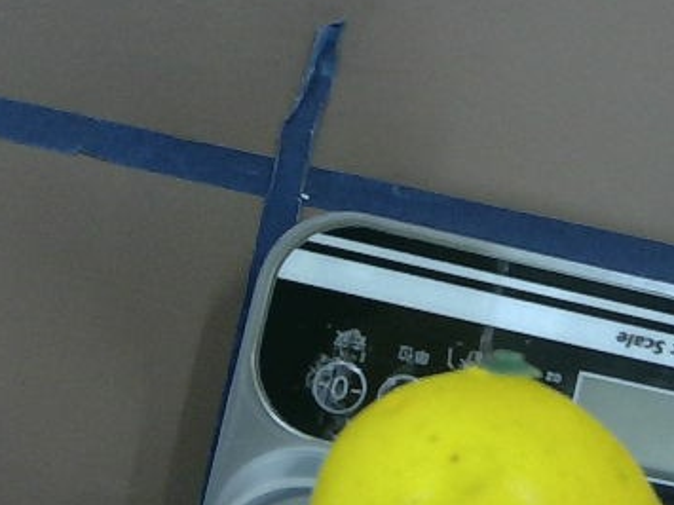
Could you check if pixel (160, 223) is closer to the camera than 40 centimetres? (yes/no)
yes
